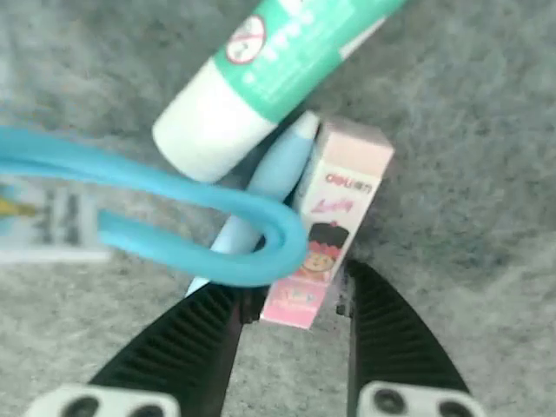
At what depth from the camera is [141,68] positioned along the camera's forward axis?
9.7cm

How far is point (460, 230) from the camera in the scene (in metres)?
0.12

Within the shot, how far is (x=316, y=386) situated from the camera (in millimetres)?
158

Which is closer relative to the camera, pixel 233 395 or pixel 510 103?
pixel 510 103

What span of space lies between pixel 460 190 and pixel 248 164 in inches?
2.39

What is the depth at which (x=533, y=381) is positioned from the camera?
155 millimetres

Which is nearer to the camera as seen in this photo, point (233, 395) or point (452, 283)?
point (452, 283)

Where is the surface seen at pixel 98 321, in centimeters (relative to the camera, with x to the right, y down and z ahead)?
(-6.7, 4.1, 14.2)

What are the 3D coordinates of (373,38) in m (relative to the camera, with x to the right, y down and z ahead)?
(0.021, -0.040, 0.093)

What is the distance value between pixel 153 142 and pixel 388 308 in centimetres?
7.7

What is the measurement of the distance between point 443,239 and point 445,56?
0.05 m

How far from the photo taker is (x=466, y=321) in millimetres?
138

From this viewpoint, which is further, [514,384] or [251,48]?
[514,384]

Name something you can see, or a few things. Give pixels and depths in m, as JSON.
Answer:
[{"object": "pink block eraser", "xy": [325, 227], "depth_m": 0.104}, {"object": "pale blue plastic pen", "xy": [280, 167], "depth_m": 0.101}, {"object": "green-and-white glue stick", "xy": [260, 78], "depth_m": 0.082}]

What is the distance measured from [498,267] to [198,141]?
10.1 centimetres

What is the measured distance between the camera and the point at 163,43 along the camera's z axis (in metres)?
0.09

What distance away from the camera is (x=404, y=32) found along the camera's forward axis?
9.2cm

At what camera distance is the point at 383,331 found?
9.6 cm
